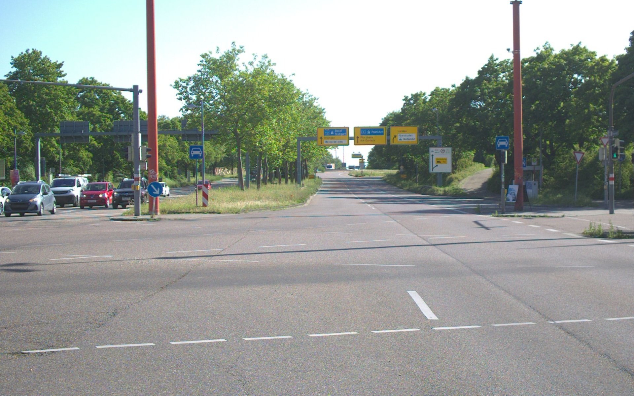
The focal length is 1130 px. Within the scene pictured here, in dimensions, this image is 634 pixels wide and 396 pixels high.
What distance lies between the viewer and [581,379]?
8.87m

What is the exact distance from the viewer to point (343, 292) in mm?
15490

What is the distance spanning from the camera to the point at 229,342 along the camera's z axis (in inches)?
429

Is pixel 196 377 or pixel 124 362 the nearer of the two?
pixel 196 377

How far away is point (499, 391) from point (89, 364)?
352 cm

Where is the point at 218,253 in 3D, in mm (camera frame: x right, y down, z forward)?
(-1971, 1206, 23114)

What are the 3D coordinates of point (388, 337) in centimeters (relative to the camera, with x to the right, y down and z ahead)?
(73, 142, 1123)

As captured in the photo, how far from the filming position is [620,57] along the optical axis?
239ft

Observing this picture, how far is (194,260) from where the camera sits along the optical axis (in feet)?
69.6

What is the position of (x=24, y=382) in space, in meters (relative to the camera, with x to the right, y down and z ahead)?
(-2.26, 1.46, 8.82)

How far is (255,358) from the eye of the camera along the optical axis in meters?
10.0

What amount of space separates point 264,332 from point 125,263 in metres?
9.34

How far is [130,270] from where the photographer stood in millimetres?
18887

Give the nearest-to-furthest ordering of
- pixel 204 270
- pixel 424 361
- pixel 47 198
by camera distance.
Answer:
pixel 424 361 < pixel 204 270 < pixel 47 198

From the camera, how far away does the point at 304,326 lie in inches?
474

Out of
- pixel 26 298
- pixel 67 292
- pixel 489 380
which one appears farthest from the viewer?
pixel 67 292

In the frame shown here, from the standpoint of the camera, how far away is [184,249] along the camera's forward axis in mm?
24358

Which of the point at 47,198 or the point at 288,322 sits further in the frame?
the point at 47,198

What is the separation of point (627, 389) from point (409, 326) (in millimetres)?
3673

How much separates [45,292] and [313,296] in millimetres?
3808

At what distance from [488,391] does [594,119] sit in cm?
6750

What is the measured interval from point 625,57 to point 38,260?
187ft

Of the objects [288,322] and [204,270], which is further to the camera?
[204,270]
